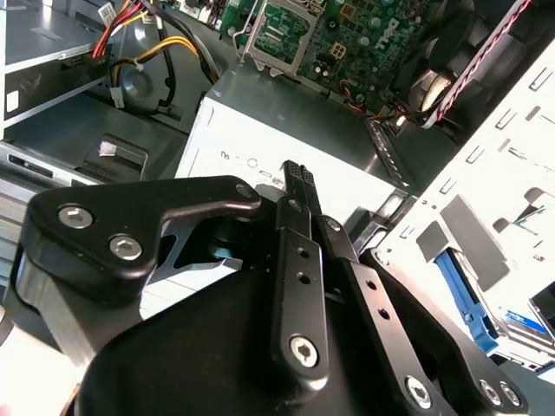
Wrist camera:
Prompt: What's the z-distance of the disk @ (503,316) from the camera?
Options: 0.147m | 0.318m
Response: 0.318m

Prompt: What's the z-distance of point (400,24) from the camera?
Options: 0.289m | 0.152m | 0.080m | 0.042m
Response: 0.289m

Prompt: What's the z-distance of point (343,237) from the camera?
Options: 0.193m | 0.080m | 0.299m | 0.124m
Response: 0.124m

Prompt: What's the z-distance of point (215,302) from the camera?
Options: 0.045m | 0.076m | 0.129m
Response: 0.076m

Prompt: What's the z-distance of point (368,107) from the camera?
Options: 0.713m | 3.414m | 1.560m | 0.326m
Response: 0.326m

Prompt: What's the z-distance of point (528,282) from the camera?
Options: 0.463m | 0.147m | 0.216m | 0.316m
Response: 0.463m

